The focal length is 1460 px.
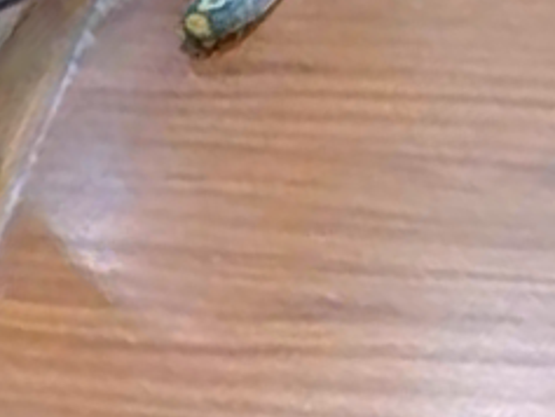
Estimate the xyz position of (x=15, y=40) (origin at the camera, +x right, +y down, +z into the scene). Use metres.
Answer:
(-0.156, -0.099, 0.854)

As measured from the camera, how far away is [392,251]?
682 millimetres

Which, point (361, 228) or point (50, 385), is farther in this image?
point (361, 228)

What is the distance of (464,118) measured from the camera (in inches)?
30.50

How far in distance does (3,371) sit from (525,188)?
276 millimetres

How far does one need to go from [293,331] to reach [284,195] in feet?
0.318

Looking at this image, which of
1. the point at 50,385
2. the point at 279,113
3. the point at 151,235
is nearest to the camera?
the point at 50,385

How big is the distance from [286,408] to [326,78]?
0.245 metres

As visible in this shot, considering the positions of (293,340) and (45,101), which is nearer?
(293,340)

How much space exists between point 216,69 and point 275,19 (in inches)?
2.93

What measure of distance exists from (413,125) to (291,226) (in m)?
0.116

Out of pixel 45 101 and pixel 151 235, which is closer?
pixel 151 235

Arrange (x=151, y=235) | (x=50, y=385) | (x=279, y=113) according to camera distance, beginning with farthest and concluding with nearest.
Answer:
(x=279, y=113) > (x=151, y=235) > (x=50, y=385)

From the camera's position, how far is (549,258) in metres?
0.682

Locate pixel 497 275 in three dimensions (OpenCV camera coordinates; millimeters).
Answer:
(99, 30, 665)

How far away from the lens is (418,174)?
730mm

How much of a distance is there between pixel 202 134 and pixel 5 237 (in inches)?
4.84

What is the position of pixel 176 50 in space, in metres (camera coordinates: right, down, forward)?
(-0.057, -0.089, 0.818)

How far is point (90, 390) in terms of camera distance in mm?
618

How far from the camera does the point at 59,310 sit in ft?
2.137

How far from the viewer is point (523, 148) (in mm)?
757

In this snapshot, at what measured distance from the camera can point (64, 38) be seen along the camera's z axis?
2.743 ft

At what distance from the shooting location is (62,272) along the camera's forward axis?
67.2 cm
